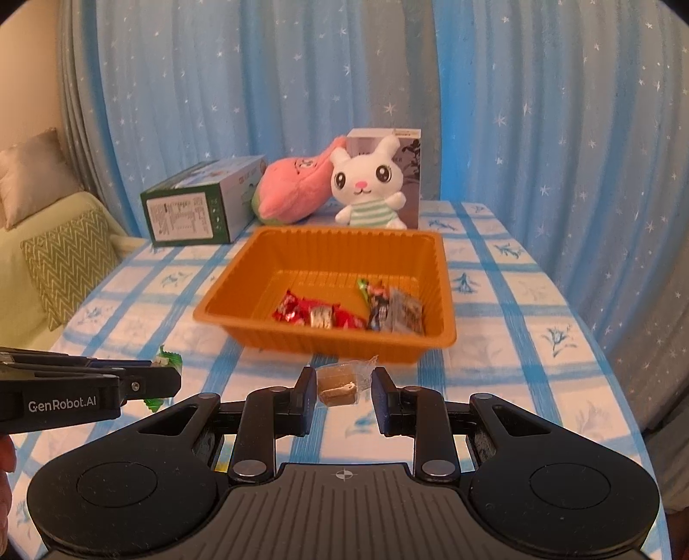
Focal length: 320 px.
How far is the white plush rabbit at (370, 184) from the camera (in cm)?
53.8
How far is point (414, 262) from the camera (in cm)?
45.2
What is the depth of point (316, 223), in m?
0.670
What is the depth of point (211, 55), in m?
0.688
